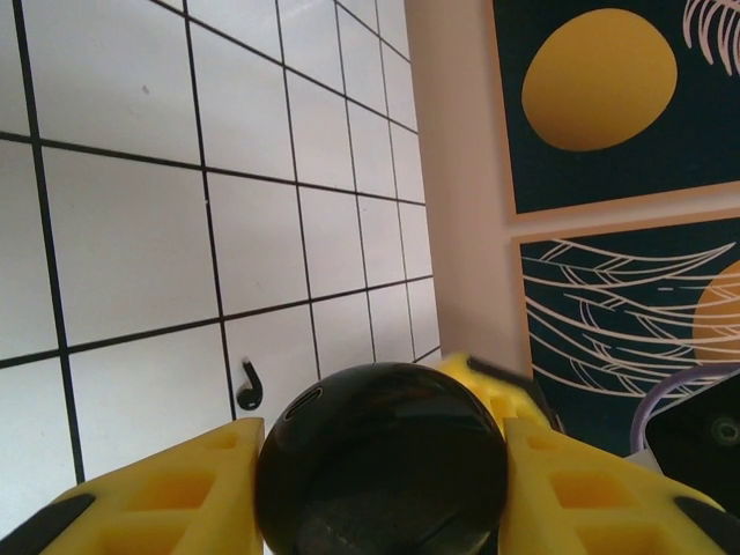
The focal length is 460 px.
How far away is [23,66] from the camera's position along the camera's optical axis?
0.212 meters

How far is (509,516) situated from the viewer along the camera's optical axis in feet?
0.256

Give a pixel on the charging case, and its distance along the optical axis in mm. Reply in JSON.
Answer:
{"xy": [382, 474], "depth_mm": 79}

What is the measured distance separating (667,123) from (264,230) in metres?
0.522

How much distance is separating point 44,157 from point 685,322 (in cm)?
66.3

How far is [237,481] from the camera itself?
71 millimetres

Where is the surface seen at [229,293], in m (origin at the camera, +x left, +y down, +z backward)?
(0.094, 0.009, -0.311)

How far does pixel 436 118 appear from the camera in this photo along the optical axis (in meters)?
0.690

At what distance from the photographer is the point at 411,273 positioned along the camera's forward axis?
0.581 meters

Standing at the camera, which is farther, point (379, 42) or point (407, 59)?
point (407, 59)

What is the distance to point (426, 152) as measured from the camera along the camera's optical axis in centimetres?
70.0

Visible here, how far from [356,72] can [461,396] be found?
48.0 centimetres

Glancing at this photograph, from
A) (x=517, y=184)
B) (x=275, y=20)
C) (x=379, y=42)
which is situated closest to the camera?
(x=275, y=20)

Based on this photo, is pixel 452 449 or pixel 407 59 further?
pixel 407 59

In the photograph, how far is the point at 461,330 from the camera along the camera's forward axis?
2.287 feet

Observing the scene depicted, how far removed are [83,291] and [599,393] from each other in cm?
61.8

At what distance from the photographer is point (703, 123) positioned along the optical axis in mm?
544

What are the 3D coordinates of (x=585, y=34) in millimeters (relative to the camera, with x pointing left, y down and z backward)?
(-285, -322, -593)
